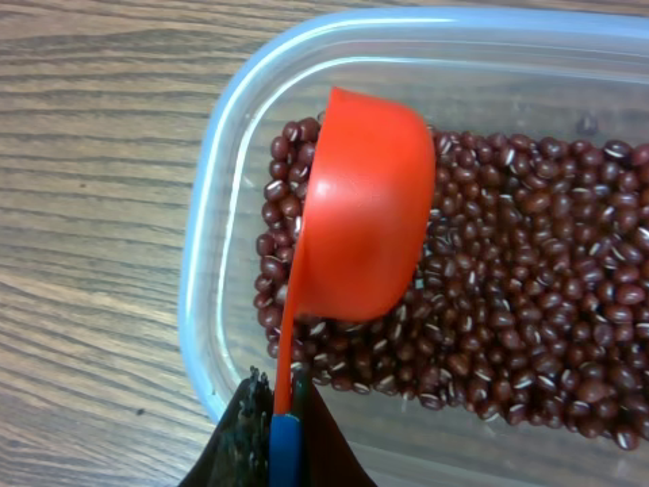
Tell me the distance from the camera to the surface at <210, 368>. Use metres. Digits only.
0.105
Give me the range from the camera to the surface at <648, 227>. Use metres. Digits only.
0.137
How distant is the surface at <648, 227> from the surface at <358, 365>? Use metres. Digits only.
0.095
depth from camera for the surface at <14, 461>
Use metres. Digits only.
0.184
